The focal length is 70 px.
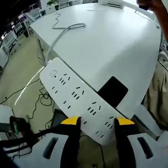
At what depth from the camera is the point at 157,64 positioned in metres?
0.26

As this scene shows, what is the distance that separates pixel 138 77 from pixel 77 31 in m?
0.27

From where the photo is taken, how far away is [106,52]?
0.18m

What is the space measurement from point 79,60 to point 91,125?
0.15 meters

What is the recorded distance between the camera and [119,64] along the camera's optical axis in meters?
0.17

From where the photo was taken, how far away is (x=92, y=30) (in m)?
0.23

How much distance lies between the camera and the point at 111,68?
164 millimetres

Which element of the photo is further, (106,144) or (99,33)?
(99,33)

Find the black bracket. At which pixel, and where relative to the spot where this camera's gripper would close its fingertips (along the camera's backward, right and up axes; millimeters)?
(112, 91), offset (-22, 42, 34)

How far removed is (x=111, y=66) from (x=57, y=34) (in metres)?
0.26

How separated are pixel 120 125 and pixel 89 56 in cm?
16.9

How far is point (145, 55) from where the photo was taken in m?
0.18

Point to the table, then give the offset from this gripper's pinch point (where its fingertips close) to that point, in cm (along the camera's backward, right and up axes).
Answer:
(119, 42), offset (-7.6, 9.7, 19.5)

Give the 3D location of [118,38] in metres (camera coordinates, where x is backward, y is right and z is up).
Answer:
(-0.205, 0.116, 0.163)

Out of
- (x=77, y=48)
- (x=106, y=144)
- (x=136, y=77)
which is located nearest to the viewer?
(x=106, y=144)

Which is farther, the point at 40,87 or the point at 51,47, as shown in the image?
the point at 40,87

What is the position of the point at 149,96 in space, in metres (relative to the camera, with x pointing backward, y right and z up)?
(-0.247, 0.315, -0.061)

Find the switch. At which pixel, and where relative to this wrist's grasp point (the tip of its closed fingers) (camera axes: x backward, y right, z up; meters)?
[53, 73], offset (-0.037, -0.090, 0.073)

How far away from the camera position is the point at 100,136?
108mm

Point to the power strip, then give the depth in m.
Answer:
(75, 96), 0.137 m

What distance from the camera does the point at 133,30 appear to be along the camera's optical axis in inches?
9.43
